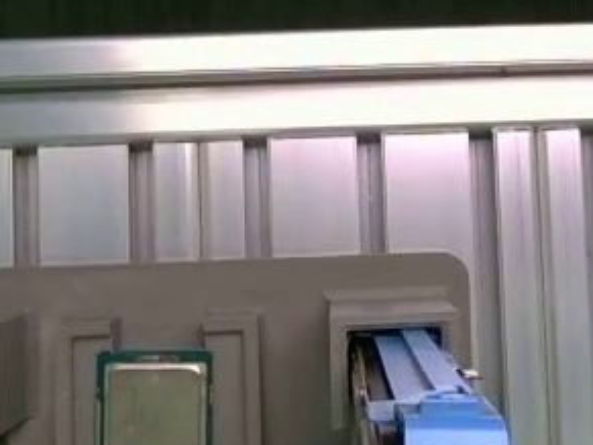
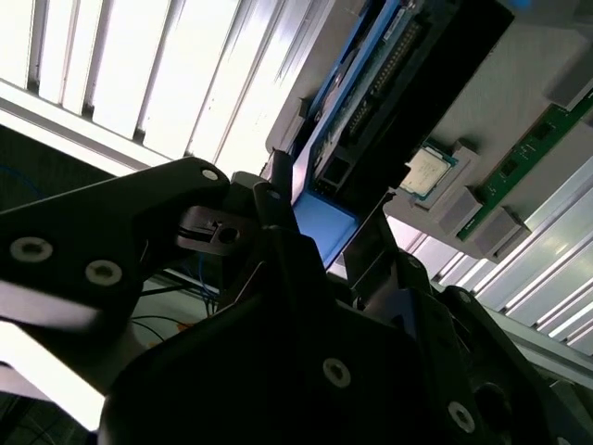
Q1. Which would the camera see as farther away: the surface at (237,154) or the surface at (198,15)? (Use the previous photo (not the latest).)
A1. That would be the surface at (198,15).

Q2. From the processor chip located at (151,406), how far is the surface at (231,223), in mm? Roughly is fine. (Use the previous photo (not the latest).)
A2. That's roughly 64 mm.

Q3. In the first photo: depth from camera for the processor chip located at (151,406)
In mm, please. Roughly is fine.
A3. 266 mm or so.

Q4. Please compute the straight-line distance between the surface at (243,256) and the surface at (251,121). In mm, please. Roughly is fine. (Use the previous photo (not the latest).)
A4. Just about 47 mm.

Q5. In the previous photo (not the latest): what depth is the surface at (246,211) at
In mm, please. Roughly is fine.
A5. It's roughly 284 mm from the lens.

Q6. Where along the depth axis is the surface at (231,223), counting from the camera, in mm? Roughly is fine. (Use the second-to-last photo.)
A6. About 283 mm.

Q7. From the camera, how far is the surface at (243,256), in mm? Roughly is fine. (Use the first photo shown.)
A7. The surface at (243,256) sits about 282 mm away.

